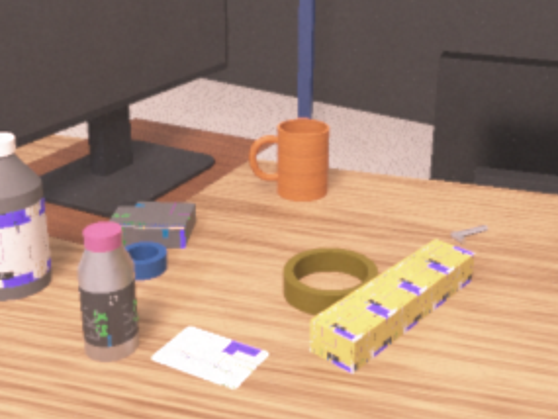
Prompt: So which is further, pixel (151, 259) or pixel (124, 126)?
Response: pixel (124, 126)

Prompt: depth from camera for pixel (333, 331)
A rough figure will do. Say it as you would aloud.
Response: sixty-three centimetres

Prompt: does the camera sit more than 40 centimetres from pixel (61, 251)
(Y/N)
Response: Y

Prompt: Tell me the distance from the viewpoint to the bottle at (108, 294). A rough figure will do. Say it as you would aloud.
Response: sixty-three centimetres

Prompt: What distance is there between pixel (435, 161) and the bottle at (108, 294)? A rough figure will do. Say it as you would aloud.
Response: two hundred eight centimetres

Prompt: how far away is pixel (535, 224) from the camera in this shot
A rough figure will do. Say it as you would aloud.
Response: eighty-nine centimetres

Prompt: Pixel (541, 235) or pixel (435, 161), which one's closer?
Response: pixel (541, 235)

